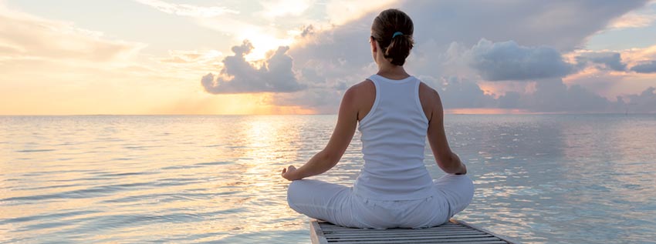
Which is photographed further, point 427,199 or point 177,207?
point 177,207

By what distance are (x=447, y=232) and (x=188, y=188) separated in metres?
11.0

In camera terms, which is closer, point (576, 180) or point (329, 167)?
point (329, 167)

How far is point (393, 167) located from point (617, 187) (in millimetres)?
12552

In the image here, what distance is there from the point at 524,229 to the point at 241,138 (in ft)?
132

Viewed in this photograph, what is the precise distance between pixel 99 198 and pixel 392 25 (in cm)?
1077

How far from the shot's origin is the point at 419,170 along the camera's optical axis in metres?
4.09

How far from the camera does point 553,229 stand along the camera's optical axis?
909cm

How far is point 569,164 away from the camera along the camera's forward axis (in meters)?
20.4

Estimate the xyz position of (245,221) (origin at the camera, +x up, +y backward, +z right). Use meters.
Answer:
(-1.92, -9.89, -1.60)

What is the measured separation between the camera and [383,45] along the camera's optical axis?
3893 mm

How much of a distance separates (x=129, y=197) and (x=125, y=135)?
41080mm

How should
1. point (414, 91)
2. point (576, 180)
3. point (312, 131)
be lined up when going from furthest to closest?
point (312, 131) > point (576, 180) > point (414, 91)

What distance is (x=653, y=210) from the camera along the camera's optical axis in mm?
10750

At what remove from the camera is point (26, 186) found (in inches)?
575

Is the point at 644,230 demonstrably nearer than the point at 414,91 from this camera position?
No

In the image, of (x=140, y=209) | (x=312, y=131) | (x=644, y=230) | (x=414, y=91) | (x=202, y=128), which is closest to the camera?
(x=414, y=91)

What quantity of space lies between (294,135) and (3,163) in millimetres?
32899

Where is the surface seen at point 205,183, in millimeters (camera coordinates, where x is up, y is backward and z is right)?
(-1822, -15156, -3610)

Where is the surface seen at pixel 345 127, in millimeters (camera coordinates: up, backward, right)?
(-42, -3996, 135)

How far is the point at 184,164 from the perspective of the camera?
20906mm

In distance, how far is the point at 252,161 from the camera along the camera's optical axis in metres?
22.8

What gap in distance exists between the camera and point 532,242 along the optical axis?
826 cm
